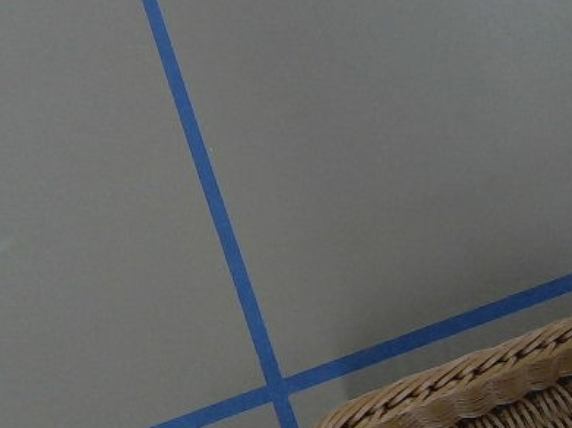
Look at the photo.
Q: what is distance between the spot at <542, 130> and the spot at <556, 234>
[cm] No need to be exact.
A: Roughly 7 cm.
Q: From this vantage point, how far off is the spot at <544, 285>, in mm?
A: Roughly 423 mm.
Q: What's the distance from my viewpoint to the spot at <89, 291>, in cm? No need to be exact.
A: That's 44 cm.
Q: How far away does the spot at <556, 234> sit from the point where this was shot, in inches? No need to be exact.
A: Around 17 in.
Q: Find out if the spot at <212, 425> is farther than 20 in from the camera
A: Nope
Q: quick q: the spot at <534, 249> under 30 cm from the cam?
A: Nope
